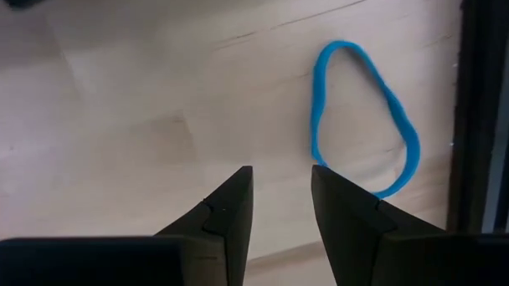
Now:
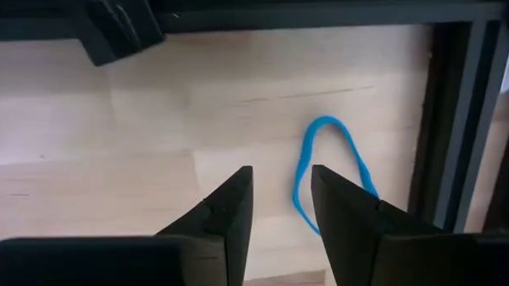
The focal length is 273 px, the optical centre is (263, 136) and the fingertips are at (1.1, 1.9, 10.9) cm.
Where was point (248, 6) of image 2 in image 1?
out of view
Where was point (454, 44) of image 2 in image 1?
out of view
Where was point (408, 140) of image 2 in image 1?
[447, 56]
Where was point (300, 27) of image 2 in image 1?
out of view
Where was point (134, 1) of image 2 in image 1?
out of view
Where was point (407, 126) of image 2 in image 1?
[443, 37]
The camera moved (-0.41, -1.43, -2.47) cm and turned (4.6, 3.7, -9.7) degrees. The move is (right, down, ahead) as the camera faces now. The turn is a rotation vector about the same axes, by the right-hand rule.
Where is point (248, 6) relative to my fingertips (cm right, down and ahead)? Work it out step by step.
Same point in image 1: out of view, so can't triangulate
Depth ≈ 10.7 cm
Right of the camera = (x − centre x) × depth ÷ focal length = (248 − 263) × 10.7 ÷ 273 = -0.6 cm
Down from the camera = (y − centre y) × depth ÷ focal length = (6 − 136) × 10.7 ÷ 273 = -5.1 cm
From the fingertips = (right, down, depth) − fingertips = (-0.6, -5.1, 10.7) − (1.1, 1.9, 10.9) = (-1.7, -7.0, -0.2) cm
If I closed now, would that point be between the fingertips? no
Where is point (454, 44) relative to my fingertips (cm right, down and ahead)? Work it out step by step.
Same point in image 1: out of view, so can't triangulate
Depth ≈ 12.3 cm
Right of the camera = (x − centre x) × depth ÷ focal length = (454 − 263) × 12.3 ÷ 273 = 8.6 cm
Down from the camera = (y − centre y) × depth ÷ focal length = (44 − 136) × 12.3 ÷ 273 = -4.1 cm
From the fingertips = (right, down, depth) − fingertips = (8.6, -4.1, 12.3) − (1.1, 1.9, 10.9) = (7.5, -6.0, 1.4) cm
If I closed now, would that point be between the fingertips? no
